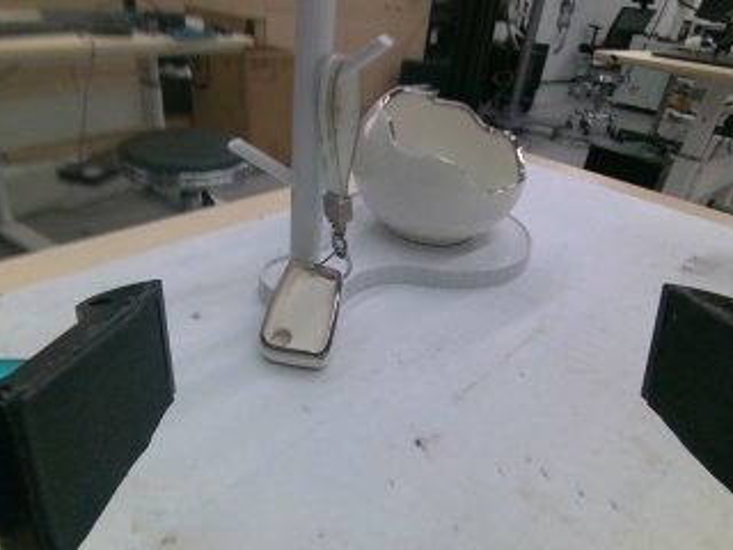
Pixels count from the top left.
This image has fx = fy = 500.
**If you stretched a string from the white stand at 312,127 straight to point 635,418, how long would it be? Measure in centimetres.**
About 23.7 cm apart.

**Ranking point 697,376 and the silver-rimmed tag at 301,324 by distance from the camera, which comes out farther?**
My answer is the silver-rimmed tag at 301,324.

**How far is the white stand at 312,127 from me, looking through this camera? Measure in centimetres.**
I'd estimate 27.6 cm.

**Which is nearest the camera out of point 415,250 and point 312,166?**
Point 312,166 sits closer.

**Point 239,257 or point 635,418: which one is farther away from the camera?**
That would be point 239,257.

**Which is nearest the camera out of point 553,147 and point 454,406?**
Point 454,406 is closer to the camera.

